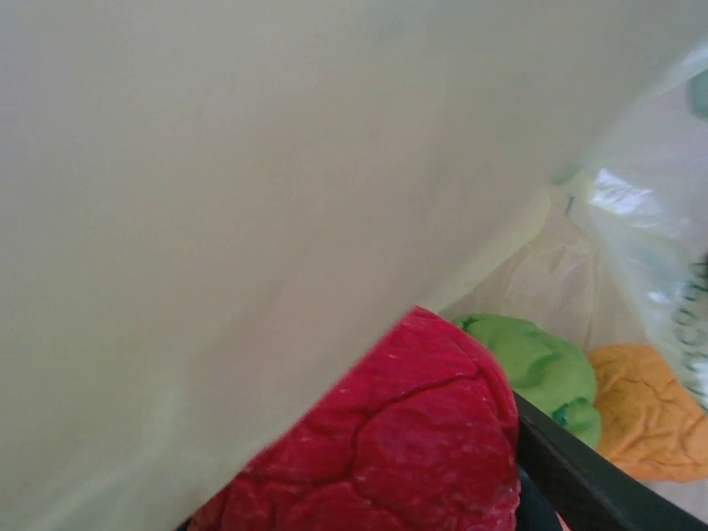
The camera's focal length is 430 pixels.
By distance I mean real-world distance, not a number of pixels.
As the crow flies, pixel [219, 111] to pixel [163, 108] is 2.5 cm.
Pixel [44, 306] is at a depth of 16.7 cm.
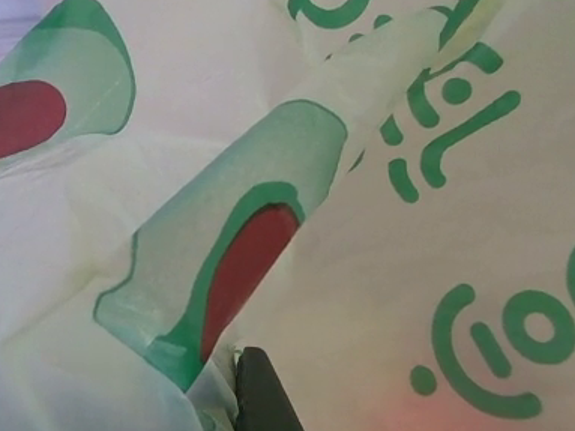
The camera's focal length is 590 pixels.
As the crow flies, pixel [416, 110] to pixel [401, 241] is 5.4 cm.
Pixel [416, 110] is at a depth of 22.0 cm.
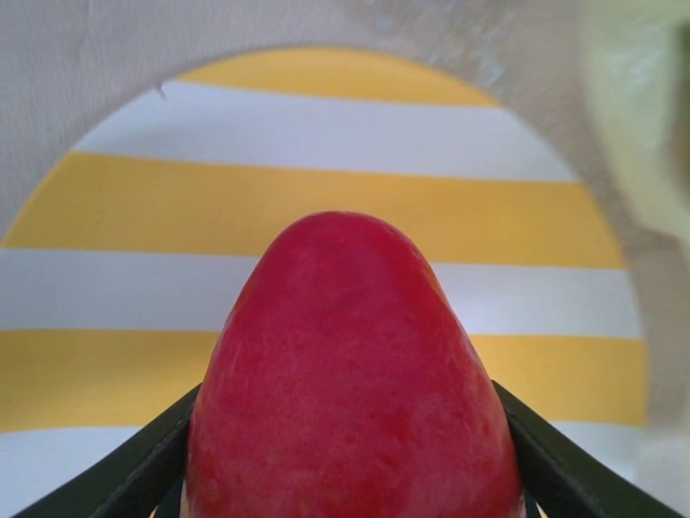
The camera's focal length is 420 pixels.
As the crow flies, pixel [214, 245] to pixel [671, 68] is 22.1 cm.
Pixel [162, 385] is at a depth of 15.4 cm.
